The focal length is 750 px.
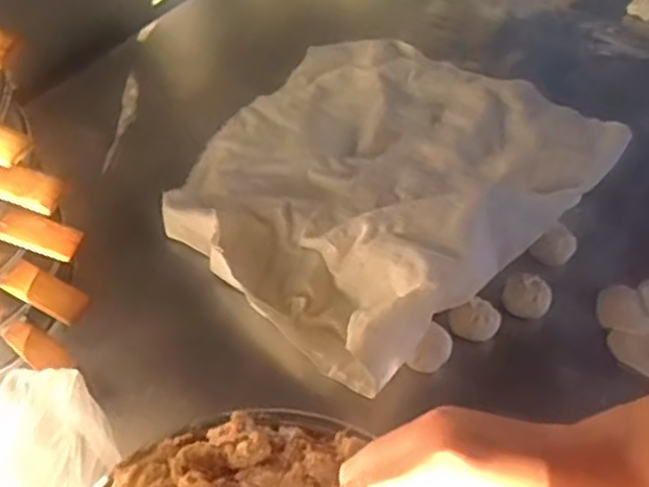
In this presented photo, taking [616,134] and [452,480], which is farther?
[616,134]

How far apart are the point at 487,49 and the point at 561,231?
12.38 inches

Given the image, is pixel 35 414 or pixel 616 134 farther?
pixel 616 134

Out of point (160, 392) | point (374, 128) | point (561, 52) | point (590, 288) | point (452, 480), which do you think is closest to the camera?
point (452, 480)

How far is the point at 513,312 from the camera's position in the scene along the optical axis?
0.711 m

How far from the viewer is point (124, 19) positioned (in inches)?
41.19

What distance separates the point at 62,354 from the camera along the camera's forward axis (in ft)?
2.124

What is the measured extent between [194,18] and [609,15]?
549mm

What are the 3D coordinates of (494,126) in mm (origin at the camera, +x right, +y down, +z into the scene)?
(176, -122, 811)

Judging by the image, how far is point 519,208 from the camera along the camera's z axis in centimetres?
72.8

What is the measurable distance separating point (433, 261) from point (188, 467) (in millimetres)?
282

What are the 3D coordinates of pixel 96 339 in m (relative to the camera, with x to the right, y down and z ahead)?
(-0.212, 0.089, 0.682)

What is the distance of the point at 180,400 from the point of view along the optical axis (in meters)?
0.667

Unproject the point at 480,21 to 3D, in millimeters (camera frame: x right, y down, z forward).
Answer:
(201, -290, 1013)

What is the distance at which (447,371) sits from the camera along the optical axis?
67.8cm

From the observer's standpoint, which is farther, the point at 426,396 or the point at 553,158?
the point at 553,158

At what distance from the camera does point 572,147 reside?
798 mm

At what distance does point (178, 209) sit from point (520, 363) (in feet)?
1.161

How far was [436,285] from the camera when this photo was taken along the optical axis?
2.062 ft

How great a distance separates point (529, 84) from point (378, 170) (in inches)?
9.03

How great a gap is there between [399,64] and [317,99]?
113 millimetres

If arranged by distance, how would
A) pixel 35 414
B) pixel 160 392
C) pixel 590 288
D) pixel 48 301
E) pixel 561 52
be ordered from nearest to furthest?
pixel 35 414 < pixel 48 301 < pixel 160 392 < pixel 590 288 < pixel 561 52

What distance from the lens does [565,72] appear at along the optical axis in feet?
3.022
